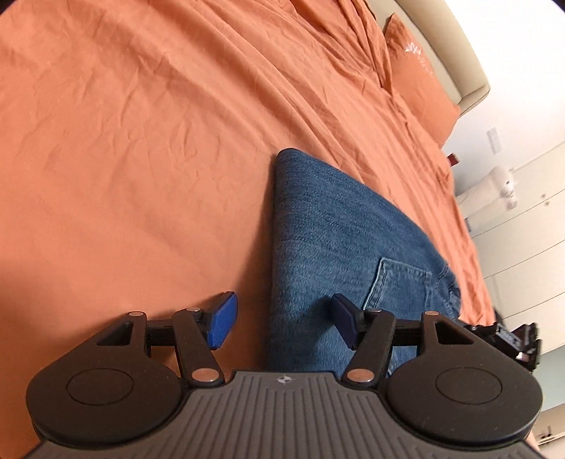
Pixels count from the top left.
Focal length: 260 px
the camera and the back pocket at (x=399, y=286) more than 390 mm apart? no
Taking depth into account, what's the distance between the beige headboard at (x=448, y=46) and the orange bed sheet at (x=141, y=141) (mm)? around 1482 mm
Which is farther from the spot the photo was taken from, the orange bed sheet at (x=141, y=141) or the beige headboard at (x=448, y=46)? the beige headboard
